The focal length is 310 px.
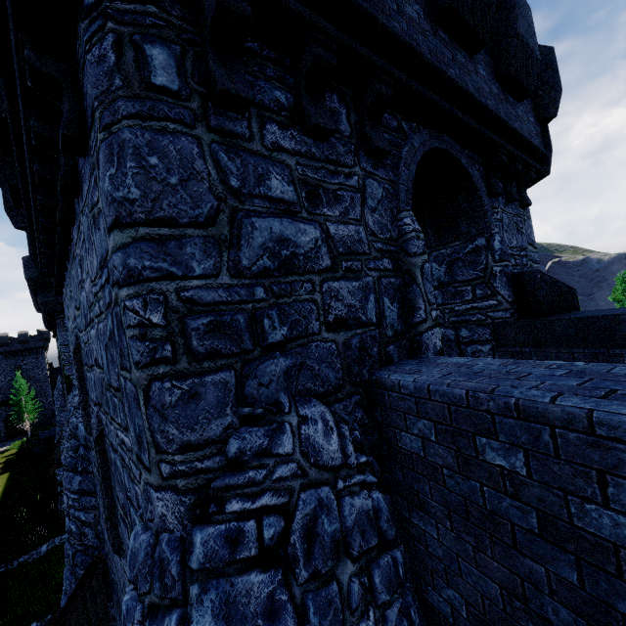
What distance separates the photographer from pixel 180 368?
2.30 meters

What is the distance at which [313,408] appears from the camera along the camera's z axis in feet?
9.19

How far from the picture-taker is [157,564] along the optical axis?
226cm

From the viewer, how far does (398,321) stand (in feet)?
13.0

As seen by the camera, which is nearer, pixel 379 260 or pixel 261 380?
pixel 261 380

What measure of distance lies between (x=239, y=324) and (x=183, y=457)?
1.05 meters

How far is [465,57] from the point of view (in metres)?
5.29

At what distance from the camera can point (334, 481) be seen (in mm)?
2592

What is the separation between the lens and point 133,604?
8.03 feet

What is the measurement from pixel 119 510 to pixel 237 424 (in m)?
3.30

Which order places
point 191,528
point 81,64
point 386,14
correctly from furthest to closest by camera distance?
point 386,14
point 81,64
point 191,528

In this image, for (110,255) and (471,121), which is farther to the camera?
(471,121)

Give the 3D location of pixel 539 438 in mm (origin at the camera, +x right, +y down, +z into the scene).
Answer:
(1364, 757, 1886)

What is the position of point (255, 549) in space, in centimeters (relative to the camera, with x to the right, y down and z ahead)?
(-38, 159, 210)

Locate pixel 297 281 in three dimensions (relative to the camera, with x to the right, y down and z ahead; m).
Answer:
(-0.15, -0.31, 3.01)

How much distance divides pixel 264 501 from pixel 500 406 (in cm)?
175

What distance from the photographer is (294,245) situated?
10.00 feet

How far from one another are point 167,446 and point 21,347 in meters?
70.5

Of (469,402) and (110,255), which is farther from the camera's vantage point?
(110,255)

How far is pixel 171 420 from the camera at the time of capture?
2.26 m

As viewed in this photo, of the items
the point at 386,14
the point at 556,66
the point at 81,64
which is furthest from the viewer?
the point at 556,66

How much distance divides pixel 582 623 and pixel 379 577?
4.21ft

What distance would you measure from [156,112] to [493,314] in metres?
6.46
